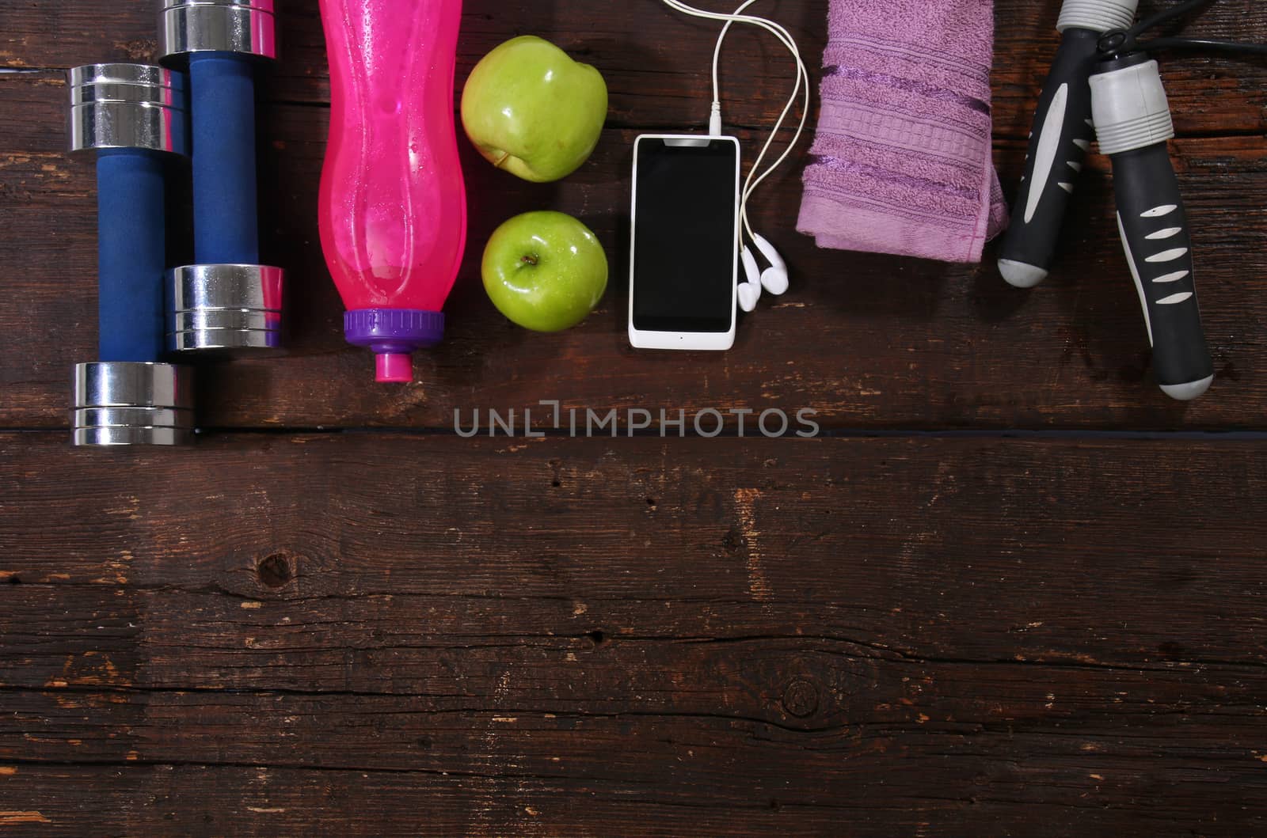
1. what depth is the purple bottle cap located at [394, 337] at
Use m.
Maybe 0.529 meters.
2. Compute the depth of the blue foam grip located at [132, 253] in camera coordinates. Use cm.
54.5 centimeters or so.
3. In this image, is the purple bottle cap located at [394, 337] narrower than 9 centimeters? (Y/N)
Y.
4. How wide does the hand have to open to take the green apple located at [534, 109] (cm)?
Around 7.9 centimeters across.
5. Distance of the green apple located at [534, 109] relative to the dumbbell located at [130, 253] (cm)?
It's about 24.6 centimeters.
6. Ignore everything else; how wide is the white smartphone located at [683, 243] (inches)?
2.5 inches, roughly.
